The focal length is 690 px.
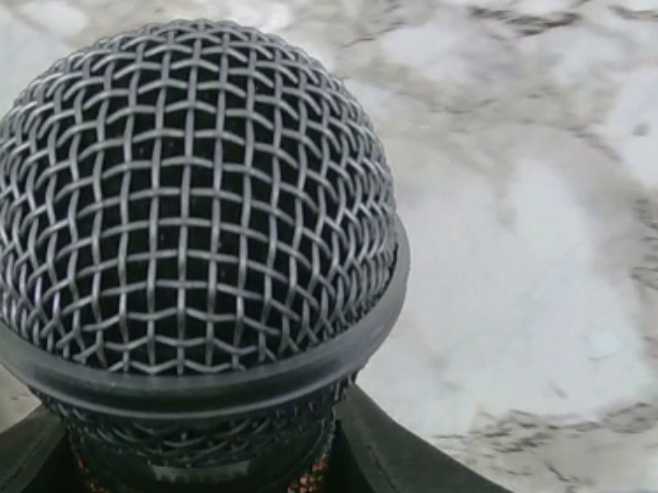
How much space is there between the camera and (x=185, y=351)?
0.217 ft

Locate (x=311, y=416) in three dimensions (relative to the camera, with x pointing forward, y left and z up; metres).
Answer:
(0.080, 0.002, -0.020)

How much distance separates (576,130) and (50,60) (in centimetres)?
13.7

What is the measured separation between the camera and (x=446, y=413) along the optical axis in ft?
0.69

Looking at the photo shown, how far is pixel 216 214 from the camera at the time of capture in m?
0.07

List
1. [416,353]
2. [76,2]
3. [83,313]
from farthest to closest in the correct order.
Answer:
[416,353]
[76,2]
[83,313]

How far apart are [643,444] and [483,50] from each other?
5.66 inches

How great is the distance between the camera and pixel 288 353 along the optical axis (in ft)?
0.23

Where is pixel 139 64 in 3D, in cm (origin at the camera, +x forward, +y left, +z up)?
(7.4, 2.1, 2.0)

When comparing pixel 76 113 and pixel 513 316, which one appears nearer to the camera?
pixel 76 113

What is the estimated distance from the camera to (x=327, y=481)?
10.4cm

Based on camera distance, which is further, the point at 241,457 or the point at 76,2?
the point at 76,2

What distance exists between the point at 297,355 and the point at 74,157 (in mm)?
31

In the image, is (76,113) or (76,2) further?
(76,2)

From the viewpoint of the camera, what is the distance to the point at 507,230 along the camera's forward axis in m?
0.20

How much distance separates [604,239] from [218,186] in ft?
0.55

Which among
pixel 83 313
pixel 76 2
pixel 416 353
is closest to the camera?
pixel 83 313

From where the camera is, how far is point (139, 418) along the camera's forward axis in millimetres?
68

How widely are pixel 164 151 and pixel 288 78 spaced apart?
1.9 cm

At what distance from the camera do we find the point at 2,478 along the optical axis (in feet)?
0.26

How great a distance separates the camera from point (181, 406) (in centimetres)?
6.7

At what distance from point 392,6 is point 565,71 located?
0.171ft

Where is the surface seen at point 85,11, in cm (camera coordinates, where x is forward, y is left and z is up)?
(14.9, 5.4, 5.2)
